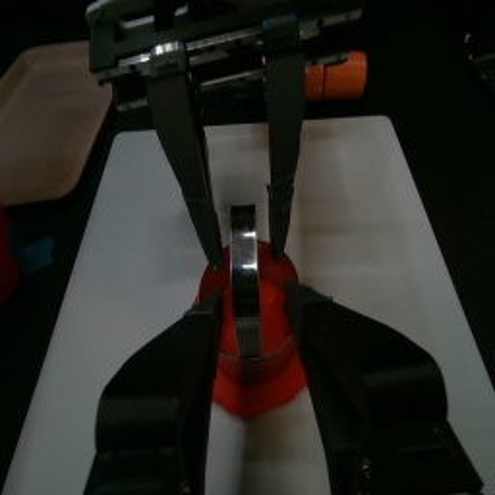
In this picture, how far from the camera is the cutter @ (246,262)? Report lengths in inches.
4.7 in
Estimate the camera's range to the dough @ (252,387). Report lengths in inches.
6.5 in
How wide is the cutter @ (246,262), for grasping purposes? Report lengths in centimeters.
1.1 cm
